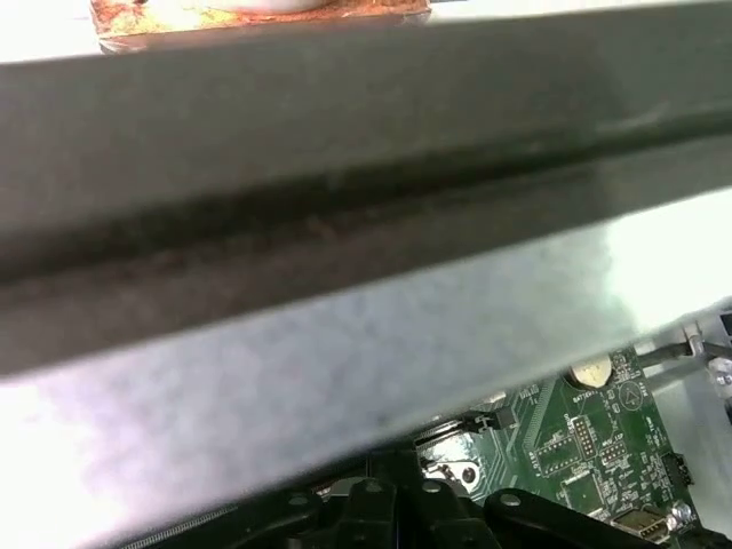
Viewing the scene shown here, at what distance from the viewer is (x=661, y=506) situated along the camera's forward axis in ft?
0.62

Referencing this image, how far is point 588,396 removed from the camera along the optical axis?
0.627 feet

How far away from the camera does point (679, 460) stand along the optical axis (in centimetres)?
19.1

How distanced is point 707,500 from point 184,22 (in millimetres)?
322

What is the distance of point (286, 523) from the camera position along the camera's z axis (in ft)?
0.29

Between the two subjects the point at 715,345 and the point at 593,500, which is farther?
the point at 715,345

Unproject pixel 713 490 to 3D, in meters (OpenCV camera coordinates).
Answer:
(0.165, 0.100, 0.213)

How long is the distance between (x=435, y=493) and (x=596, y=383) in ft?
0.37

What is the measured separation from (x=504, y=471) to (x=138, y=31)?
23.4cm

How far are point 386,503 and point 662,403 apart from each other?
0.19m

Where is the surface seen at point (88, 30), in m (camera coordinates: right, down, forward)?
(-0.118, -0.107, 0.192)

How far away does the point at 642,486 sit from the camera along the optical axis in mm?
188

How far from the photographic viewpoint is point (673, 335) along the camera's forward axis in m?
0.23

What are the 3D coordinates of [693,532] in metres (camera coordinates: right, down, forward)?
(0.139, 0.106, 0.189)

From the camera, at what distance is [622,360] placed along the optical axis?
0.655ft

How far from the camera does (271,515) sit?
0.09m

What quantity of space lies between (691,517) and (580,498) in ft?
0.18

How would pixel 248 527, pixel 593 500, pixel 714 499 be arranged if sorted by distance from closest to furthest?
pixel 248 527 < pixel 593 500 < pixel 714 499

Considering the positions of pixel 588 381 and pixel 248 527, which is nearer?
pixel 248 527

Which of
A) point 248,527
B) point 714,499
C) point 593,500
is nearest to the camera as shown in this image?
point 248,527

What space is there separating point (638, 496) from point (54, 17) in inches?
12.51

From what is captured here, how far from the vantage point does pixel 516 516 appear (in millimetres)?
91

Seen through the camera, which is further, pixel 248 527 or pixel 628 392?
pixel 628 392
